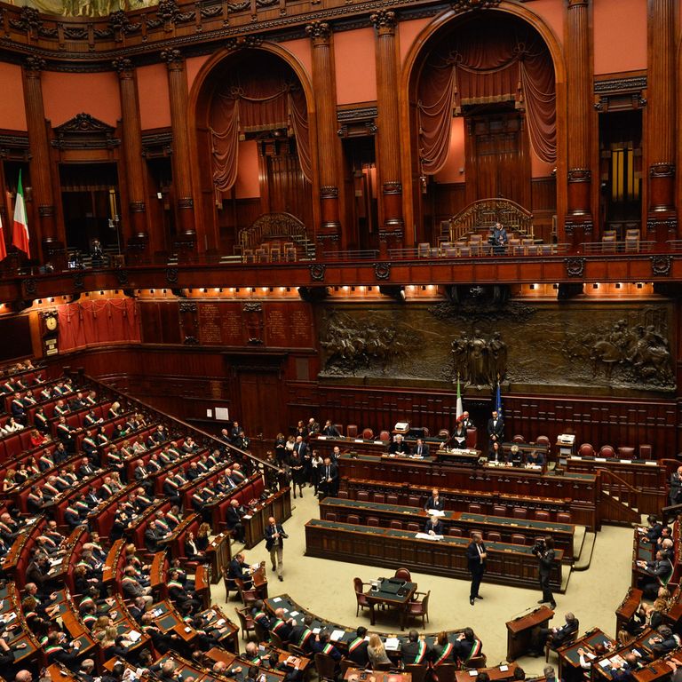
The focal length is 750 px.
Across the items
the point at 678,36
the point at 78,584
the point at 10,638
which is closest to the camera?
the point at 10,638

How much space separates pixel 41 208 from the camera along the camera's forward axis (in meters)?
20.0

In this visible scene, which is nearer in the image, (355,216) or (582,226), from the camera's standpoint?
(582,226)

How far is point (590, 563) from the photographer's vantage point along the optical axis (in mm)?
12891

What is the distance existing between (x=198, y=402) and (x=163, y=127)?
7635 mm

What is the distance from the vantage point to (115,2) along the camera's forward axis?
68.3 ft

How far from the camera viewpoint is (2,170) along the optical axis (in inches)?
750

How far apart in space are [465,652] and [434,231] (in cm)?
1269

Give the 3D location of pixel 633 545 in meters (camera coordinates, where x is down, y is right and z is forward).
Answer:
(3.51, 5.01, 12.83)

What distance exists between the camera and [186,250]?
20.5 metres

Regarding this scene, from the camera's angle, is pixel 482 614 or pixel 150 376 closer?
pixel 482 614

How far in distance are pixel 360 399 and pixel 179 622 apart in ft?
30.0

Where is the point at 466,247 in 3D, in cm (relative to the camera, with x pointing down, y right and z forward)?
(-208, 279, 1666)

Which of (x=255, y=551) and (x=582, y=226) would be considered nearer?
(x=255, y=551)

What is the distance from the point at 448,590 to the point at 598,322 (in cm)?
679

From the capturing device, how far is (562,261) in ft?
50.9

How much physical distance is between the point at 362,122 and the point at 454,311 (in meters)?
5.33

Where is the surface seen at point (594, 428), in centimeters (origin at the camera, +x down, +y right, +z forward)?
(189, 548, 1620)

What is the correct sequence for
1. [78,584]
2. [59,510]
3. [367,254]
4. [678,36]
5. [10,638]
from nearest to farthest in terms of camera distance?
[10,638] < [78,584] < [59,510] < [678,36] < [367,254]

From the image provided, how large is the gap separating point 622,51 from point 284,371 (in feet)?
35.0

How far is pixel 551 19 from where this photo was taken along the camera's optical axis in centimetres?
1656

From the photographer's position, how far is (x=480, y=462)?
1541 centimetres

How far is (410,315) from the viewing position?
1761cm
